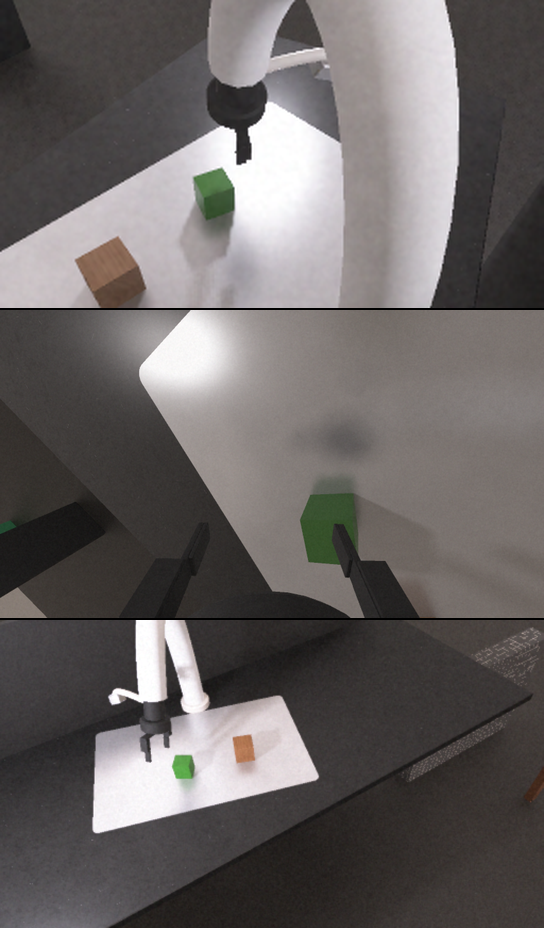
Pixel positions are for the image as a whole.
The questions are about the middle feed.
How much distance separates the camera from the block at 322,522?
A) 26.8 centimetres B) 18.8 centimetres
B
How much distance separates the camera from the spot at pixel 292,516?
A) 25.6 centimetres B) 95.2 centimetres C) 49.3 centimetres
A
How much distance separates the camera from the spot at pixel 469,328?
A) 15.3 centimetres B) 54.0 centimetres C) 23.3 centimetres D) 35.5 centimetres
A
